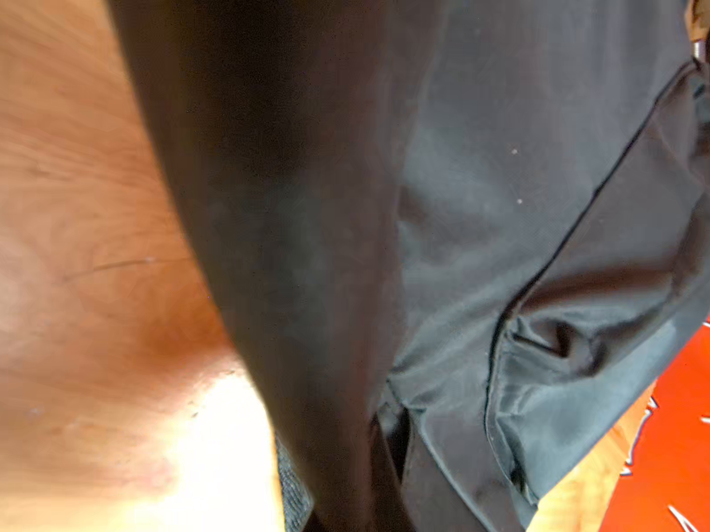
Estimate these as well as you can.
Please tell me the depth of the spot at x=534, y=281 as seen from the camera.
about 166 millimetres

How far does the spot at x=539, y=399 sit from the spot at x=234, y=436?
about 180 millimetres

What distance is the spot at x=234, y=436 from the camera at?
about 111 millimetres

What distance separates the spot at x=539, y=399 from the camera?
about 190 millimetres

